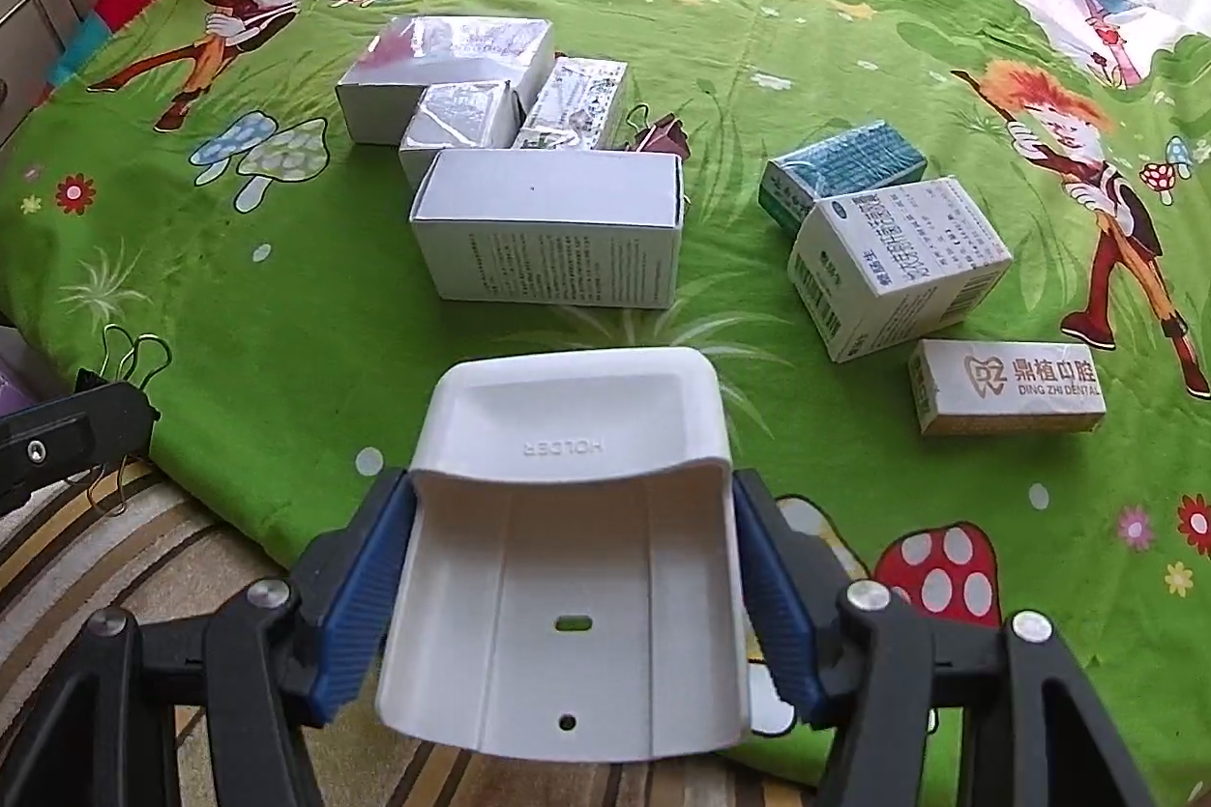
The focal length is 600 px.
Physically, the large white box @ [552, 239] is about 8.4 cm in length.
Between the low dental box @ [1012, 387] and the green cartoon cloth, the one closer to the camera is the low dental box.
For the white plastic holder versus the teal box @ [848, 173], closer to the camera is the white plastic holder.
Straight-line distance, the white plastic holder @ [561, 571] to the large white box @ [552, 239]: 10.6 cm.
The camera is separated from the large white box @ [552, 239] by 18.0 cm.
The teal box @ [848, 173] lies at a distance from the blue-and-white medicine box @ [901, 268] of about 5.5 cm.
